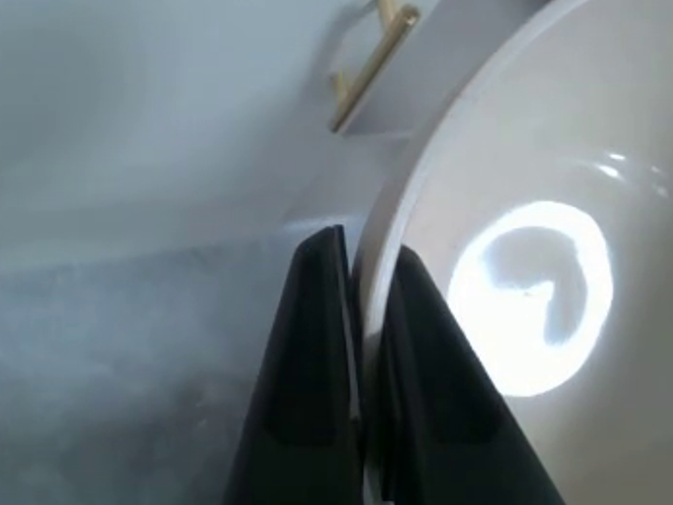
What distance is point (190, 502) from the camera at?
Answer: 88.5 cm
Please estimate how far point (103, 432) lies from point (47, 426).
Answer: 7.5 cm
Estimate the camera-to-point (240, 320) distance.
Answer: 94.5 cm
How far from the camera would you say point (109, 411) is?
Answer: 87.0 cm
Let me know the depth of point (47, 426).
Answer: 84.3 cm
